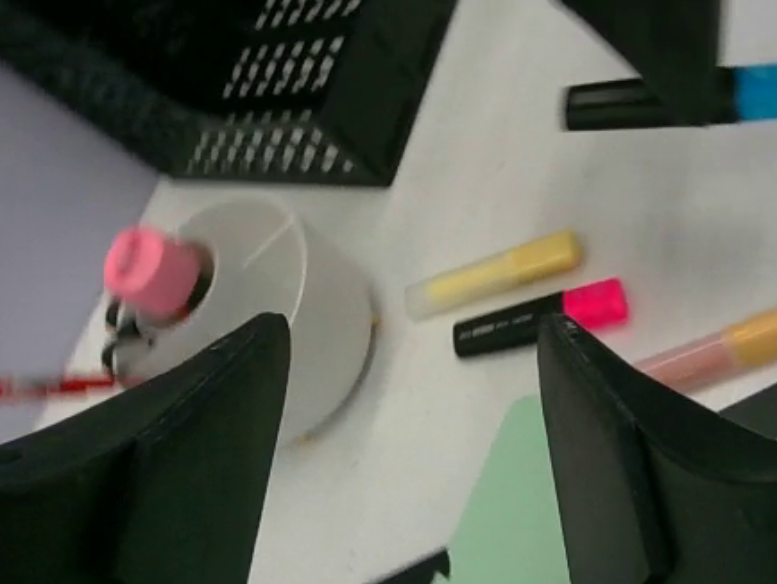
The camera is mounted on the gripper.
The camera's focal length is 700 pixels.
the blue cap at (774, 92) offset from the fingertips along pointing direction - 14 centimetres.
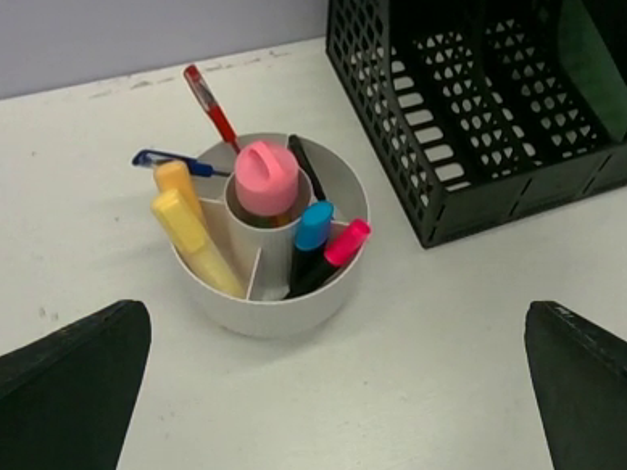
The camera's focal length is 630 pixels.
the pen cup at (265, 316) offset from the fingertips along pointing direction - 16 centimetres.
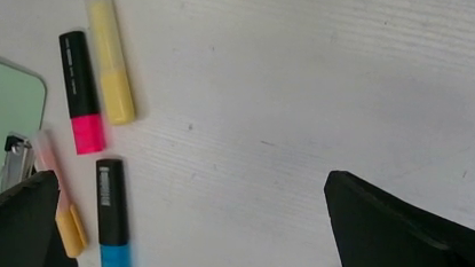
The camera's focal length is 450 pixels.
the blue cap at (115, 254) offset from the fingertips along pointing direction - 9 centimetres.
